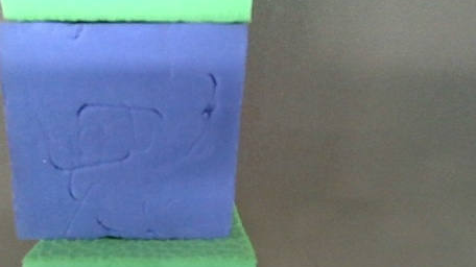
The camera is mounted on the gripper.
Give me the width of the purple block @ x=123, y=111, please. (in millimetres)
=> 57 mm, roughly.
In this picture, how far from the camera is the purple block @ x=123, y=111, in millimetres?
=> Its depth is about 98 mm.
